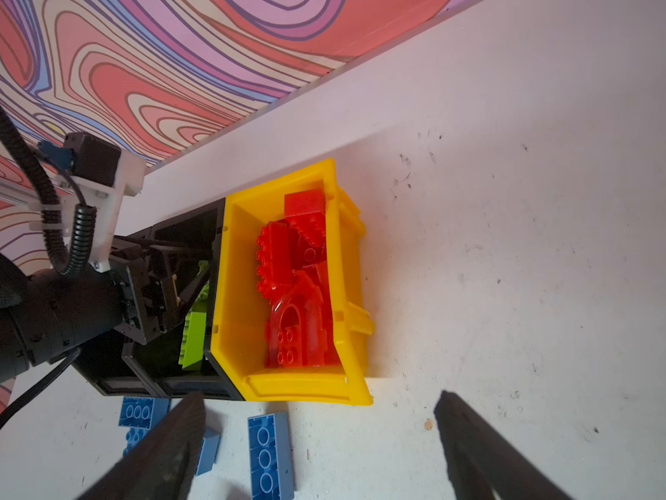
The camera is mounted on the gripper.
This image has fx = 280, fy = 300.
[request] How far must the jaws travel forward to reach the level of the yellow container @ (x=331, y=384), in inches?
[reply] The yellow container @ (x=331, y=384) is 3.4 in ahead.
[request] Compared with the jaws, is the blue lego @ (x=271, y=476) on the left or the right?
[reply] Confirmed: left.
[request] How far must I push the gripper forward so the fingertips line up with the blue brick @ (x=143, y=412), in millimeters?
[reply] Estimated 157 mm.
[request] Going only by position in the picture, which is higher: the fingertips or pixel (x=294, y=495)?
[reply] In the picture, the fingertips appear higher than pixel (x=294, y=495).
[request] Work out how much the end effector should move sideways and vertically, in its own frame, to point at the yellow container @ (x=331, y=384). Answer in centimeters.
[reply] You'd move 1.3 cm right and 9.7 cm down.
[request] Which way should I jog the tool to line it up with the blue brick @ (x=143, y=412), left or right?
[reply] From what I can see, left.
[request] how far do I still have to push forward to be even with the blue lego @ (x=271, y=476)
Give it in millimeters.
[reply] 69 mm ahead.
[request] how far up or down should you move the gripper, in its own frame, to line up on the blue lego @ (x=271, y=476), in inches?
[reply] The up/down move of the end effector in its own frame that lines it up with the blue lego @ (x=271, y=476) is 7.1 in down.
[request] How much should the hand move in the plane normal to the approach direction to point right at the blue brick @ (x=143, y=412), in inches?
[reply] Move the gripper 8.1 in left and 8.9 in down.
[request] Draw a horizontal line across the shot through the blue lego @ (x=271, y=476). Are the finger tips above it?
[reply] Yes.
